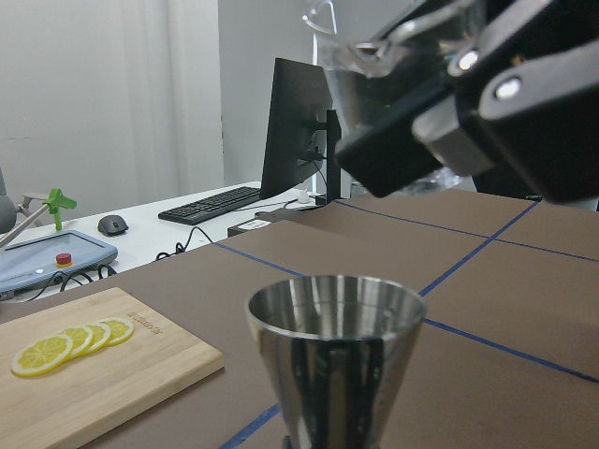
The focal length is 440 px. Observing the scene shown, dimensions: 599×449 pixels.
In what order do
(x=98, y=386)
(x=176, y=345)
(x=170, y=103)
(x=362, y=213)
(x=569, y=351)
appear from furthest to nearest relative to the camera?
(x=170, y=103) → (x=362, y=213) → (x=569, y=351) → (x=176, y=345) → (x=98, y=386)

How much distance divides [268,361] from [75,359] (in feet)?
1.044

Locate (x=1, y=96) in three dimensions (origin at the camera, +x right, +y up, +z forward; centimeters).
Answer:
(-148.2, 64.7, 214.8)

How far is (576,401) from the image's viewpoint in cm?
42.7

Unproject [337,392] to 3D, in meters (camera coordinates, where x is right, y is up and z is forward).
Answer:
(0.018, -0.081, 0.212)

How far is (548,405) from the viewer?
423mm

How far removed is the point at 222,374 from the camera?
1.514 ft

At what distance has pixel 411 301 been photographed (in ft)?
0.854

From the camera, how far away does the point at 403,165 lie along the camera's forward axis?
12.2 cm

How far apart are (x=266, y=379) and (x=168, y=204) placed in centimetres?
114.6

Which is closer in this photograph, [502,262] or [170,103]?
[502,262]

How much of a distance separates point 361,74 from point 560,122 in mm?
55

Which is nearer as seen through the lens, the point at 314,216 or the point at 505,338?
the point at 505,338

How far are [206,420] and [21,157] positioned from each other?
238.5 cm

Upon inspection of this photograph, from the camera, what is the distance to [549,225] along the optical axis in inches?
38.69

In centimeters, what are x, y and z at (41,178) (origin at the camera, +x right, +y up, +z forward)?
(-140.6, 26.6, 236.4)

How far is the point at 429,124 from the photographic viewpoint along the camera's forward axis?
0.346 feet

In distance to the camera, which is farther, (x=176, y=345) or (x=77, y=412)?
(x=176, y=345)

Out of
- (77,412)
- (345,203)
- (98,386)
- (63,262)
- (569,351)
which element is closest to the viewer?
(77,412)

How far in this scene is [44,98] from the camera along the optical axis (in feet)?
7.542

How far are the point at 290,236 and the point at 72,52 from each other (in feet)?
7.022

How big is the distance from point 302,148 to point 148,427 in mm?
888

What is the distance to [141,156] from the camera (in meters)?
2.783
